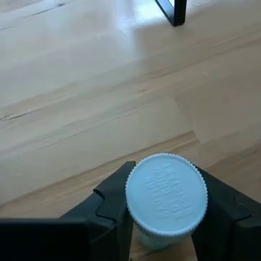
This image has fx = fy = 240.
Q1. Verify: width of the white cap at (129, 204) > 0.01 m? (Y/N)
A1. Y

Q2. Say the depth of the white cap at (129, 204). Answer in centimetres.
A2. 7 cm or so.

